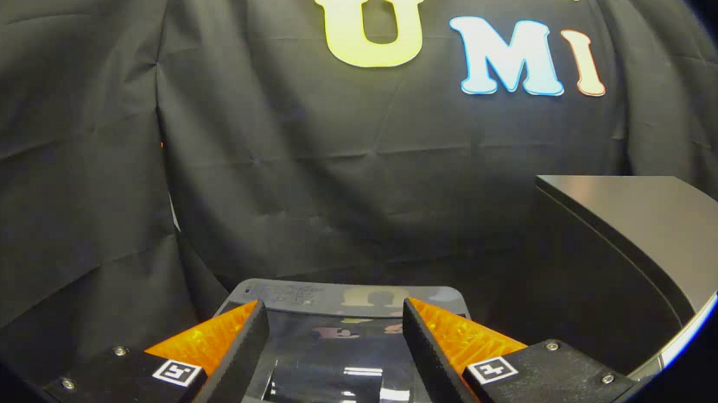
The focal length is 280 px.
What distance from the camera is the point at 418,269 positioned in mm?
878

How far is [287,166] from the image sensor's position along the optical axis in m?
0.753

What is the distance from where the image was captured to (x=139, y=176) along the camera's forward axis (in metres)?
0.517

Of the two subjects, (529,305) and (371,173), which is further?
(371,173)

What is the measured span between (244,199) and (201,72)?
0.422 meters

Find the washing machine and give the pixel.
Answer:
(342,385)

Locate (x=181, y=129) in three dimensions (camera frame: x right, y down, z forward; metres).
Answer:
(-0.449, -0.206, 0.597)

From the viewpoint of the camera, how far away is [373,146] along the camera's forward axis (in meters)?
0.768

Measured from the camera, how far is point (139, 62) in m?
0.459

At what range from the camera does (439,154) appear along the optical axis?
2.558 ft

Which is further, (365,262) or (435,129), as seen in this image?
(365,262)

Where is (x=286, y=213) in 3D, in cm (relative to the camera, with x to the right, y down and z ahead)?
(-20.7, 4.1, 79.2)

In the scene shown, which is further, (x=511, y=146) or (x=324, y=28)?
(x=511, y=146)

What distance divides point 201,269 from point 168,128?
0.463 meters

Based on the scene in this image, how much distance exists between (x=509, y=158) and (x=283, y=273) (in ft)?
2.621

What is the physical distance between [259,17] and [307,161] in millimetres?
505

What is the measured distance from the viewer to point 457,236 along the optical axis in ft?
2.759

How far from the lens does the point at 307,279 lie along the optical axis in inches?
33.24
